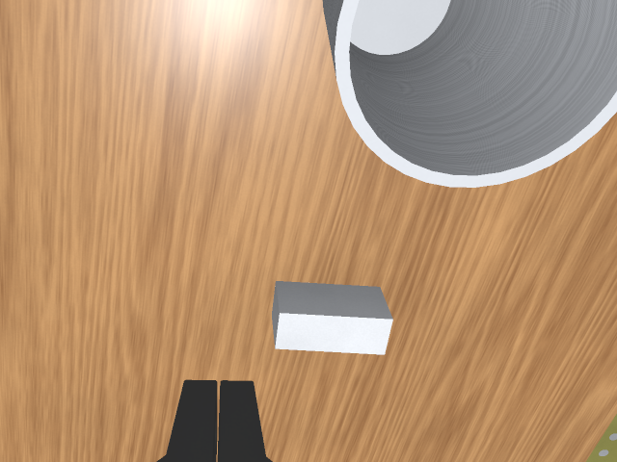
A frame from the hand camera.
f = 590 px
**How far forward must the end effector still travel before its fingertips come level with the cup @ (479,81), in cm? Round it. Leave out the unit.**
6

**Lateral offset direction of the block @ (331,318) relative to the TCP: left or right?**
right

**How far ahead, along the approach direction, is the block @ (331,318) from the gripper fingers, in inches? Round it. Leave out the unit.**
3

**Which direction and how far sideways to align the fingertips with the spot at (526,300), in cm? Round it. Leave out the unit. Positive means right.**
13

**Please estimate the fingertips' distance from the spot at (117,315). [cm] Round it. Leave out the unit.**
13

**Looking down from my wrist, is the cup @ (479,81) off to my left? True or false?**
False.

